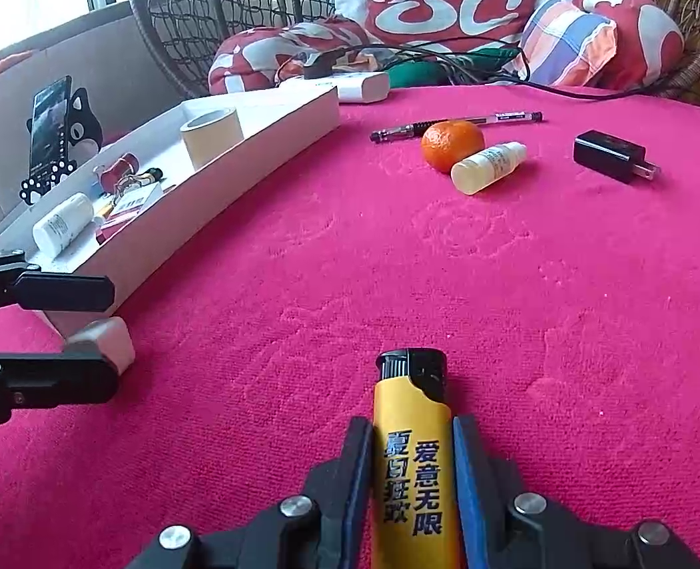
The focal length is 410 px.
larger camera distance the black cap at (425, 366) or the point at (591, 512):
The black cap at (425, 366)
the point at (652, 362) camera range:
12.0 cm
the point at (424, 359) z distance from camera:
13.0 cm
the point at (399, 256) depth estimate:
19.8 cm
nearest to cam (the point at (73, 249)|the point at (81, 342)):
The point at (81, 342)
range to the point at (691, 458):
8.9 cm
